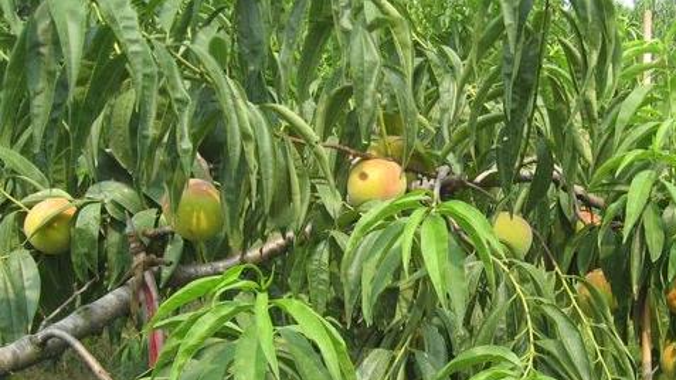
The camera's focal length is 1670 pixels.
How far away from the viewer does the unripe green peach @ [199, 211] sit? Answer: The unripe green peach @ [199, 211] appears at a camera distance of 1.83 m.
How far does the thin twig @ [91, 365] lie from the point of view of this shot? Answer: By my estimate, the thin twig @ [91, 365] is 1.74 m from the camera.
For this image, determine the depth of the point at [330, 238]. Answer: From where the picture was taken, the point at [330, 238] is about 1.81 m away.
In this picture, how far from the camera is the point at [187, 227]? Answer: The scene depth at the point at [187, 227] is 1.84 m.
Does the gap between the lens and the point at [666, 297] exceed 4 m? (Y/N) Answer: N
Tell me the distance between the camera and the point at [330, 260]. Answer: In camera coordinates, the point at [330, 260] has a depth of 1.86 m.
